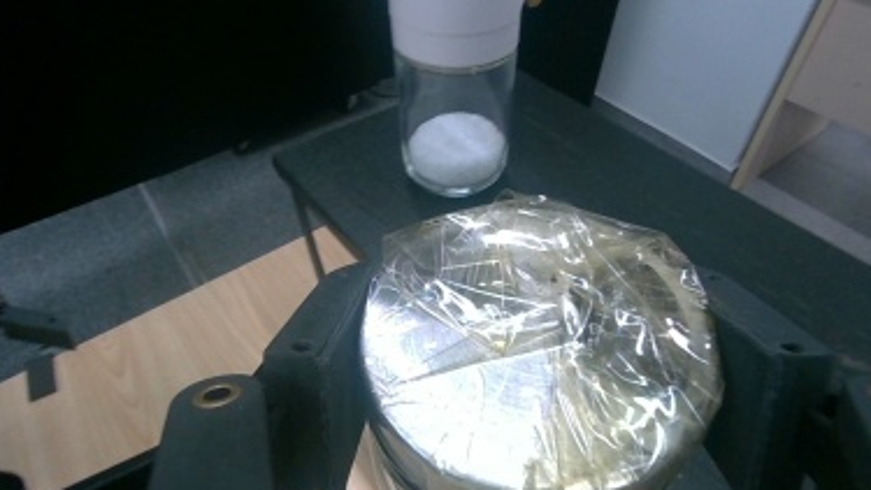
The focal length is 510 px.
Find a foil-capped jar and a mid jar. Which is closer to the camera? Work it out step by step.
Foil-capped jar: at (540, 337), depth ≈ 7.9 cm
Mid jar: at (454, 107), depth ≈ 23.5 cm
Compare the depths: 7.9 < 23.5
Closer to the camera: foil-capped jar
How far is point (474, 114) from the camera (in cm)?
24.2
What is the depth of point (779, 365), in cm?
7.1
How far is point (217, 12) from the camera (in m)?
1.182
